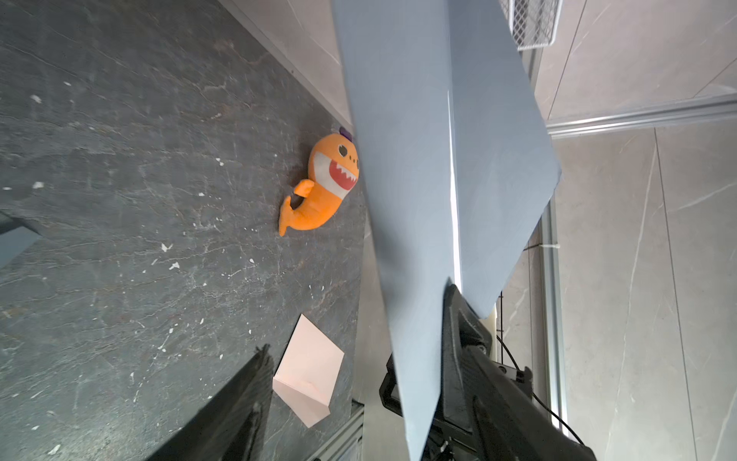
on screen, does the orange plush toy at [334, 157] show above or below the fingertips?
above
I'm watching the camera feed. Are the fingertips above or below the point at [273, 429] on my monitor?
above
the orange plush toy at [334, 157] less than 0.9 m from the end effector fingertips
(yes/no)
yes
